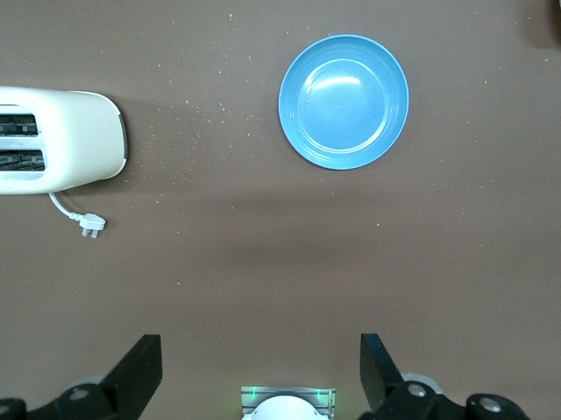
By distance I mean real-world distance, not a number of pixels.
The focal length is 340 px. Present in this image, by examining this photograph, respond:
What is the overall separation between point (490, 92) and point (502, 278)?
335mm

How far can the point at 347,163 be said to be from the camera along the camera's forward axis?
0.55 meters

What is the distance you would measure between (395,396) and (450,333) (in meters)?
0.65

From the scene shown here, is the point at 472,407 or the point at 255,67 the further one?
the point at 255,67

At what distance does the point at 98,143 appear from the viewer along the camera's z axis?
467 mm

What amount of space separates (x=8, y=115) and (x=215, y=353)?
0.52 metres

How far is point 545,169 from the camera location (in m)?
0.57

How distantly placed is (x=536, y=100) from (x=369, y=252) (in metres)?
0.36

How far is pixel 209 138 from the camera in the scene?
0.56 m

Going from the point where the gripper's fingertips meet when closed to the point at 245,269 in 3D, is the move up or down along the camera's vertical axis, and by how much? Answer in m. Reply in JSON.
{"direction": "down", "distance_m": 0.040}

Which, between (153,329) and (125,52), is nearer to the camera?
(125,52)

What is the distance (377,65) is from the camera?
0.51m

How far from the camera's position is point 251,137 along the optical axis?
558 mm

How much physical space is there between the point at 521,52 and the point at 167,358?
2.705ft

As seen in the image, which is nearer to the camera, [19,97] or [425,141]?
[19,97]

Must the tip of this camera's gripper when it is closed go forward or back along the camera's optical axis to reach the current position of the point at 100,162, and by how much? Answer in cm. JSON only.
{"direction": "forward", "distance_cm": 31.8}

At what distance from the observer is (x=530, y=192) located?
22.75 inches

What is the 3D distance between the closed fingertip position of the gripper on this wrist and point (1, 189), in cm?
43.2

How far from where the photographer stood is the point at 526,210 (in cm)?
58.7

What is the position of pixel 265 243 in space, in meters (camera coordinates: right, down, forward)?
(-0.033, 0.054, 0.610)

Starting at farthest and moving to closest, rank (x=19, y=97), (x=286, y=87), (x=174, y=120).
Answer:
(x=174, y=120)
(x=286, y=87)
(x=19, y=97)

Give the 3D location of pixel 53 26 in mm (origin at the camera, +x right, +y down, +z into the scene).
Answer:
(-351, -286, 515)

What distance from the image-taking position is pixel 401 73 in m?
0.50

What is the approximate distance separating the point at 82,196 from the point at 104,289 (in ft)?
0.59

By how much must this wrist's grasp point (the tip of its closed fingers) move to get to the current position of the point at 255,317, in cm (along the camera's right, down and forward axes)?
(-4.4, 13.7, 48.7)

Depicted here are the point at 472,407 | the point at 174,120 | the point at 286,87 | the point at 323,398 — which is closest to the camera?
the point at 472,407

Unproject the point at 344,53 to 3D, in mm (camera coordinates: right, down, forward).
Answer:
(91, -241, 509)
